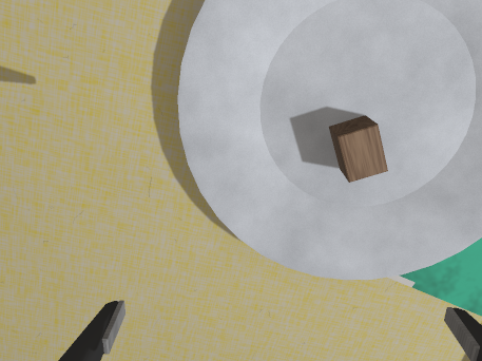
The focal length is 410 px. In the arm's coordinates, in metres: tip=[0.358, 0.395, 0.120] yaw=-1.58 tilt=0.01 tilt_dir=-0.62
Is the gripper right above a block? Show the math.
Block: pixel (359, 148)
Spot straight below the gripper: (259, 139)
Gap right in the image ~ 0.064 m
Gap up in the image ~ 0.004 m
Image right, in the arm's axes = (cos(yaw), sin(yaw)) = (cos(-1.58), sin(-1.58)) = (-0.009, -1.000)
Image up, in the arm's axes = (-sin(yaw), cos(yaw)) = (1.000, -0.009)
Move = gap right * image right + gap up * image up = 0.064 * (-0.009, -1.000) + 0.004 * (1.000, -0.009) = (0.003, -0.064) m
Target = tip + move = (0.358, 0.395) + (0.003, -0.064) = (0.361, 0.331) m
Length of the move = sqrt(0.003**2 + (-0.064)**2) = 0.064 m
Lined up (within 0.02 m)? 0.064 >= 0.02, so no
